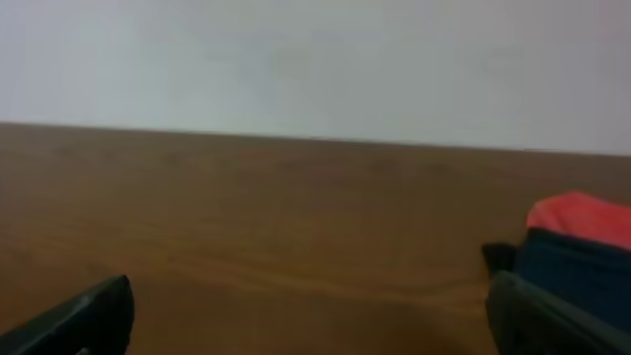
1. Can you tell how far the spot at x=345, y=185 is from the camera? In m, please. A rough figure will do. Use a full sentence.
The estimated depth of the spot at x=345, y=185 from the camera is 0.49 meters.
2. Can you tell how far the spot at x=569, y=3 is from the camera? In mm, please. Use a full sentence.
The camera is separated from the spot at x=569, y=3 by 476 millimeters.
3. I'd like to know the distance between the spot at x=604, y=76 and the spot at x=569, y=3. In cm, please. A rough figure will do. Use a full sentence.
Between the spot at x=604, y=76 and the spot at x=569, y=3, the distance is 12 centimeters.
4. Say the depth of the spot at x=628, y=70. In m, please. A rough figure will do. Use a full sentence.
The spot at x=628, y=70 appears at a camera distance of 0.50 meters.
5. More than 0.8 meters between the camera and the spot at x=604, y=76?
no
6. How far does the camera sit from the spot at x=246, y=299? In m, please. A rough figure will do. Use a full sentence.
The spot at x=246, y=299 has a depth from the camera of 0.32 meters.
